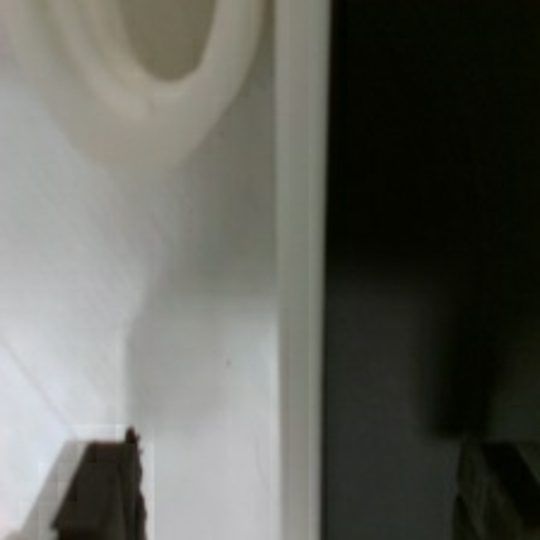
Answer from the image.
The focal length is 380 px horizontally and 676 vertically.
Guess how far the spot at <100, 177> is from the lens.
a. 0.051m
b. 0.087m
b
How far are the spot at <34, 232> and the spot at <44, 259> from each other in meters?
0.004m.
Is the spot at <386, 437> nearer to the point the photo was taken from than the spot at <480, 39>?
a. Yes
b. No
b
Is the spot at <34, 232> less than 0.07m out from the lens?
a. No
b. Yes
a
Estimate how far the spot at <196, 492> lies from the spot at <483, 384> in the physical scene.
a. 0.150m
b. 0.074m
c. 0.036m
b
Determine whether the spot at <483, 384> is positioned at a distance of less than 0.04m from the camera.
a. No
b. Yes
a
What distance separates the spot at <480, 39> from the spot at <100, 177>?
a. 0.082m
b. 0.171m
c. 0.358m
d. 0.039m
a
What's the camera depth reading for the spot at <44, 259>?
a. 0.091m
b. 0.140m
a
